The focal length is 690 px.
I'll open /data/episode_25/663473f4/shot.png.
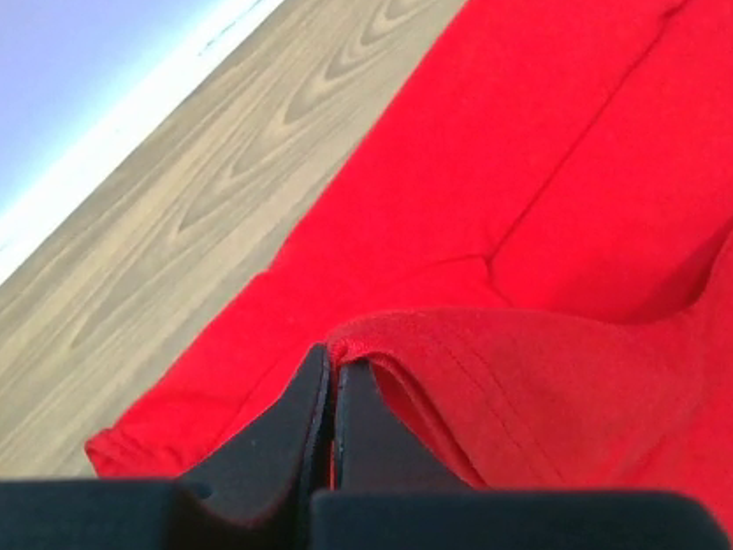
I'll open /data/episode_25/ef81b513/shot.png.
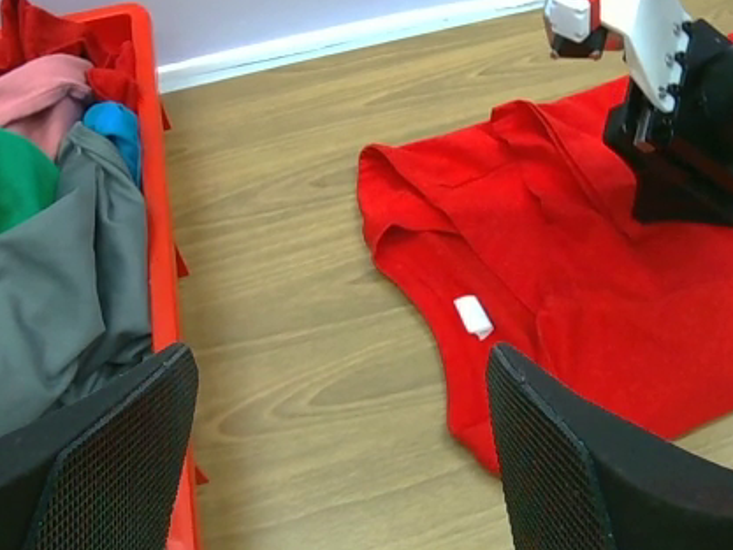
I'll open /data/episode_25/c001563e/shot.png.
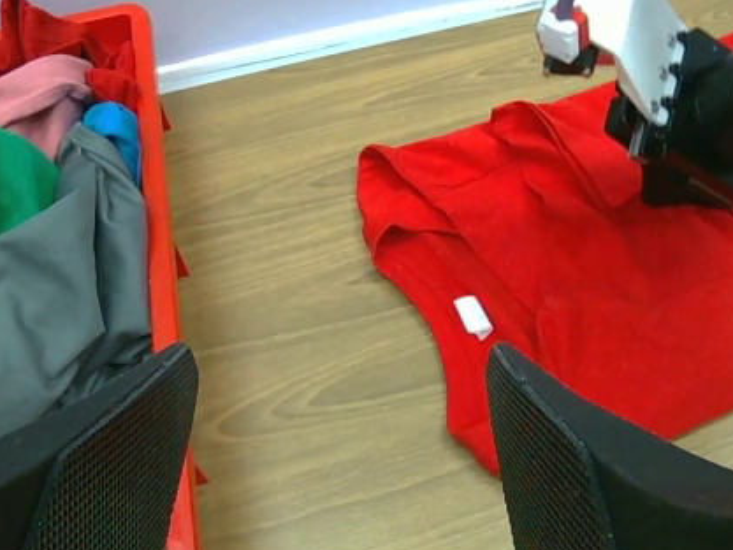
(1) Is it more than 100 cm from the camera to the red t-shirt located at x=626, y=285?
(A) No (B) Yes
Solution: (A) No
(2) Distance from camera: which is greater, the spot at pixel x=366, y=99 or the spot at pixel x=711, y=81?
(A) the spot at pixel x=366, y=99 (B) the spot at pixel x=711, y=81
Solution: (A) the spot at pixel x=366, y=99
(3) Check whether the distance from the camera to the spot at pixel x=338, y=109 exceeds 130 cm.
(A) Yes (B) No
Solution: (B) No
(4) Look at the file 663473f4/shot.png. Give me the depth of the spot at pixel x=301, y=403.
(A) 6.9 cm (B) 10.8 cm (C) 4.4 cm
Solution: (B) 10.8 cm
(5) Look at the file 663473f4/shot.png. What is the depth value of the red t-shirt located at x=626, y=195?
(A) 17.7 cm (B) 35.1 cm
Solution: (B) 35.1 cm
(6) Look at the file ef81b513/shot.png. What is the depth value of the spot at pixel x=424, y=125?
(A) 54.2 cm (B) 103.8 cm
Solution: (A) 54.2 cm
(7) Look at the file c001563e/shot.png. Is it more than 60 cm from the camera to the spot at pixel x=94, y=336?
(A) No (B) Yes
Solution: (A) No
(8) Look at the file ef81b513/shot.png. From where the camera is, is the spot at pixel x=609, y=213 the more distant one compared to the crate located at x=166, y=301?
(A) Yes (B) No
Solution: (A) Yes
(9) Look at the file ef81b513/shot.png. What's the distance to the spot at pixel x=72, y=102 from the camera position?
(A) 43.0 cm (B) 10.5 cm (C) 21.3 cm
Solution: (A) 43.0 cm
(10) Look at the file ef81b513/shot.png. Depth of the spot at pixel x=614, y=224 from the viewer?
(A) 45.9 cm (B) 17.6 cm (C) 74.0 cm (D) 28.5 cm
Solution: (A) 45.9 cm
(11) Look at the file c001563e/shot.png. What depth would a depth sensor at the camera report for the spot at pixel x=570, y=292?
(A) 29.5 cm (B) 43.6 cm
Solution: (B) 43.6 cm
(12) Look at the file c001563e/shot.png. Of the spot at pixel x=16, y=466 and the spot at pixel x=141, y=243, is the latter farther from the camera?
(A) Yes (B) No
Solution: (A) Yes
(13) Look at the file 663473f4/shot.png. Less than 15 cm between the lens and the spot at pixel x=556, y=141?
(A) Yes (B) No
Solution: (B) No
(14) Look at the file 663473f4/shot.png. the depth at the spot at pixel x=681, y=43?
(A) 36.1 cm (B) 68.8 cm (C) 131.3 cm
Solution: (A) 36.1 cm
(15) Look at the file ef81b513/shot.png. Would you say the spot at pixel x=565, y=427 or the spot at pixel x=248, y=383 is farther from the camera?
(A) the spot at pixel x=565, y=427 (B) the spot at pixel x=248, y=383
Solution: (B) the spot at pixel x=248, y=383
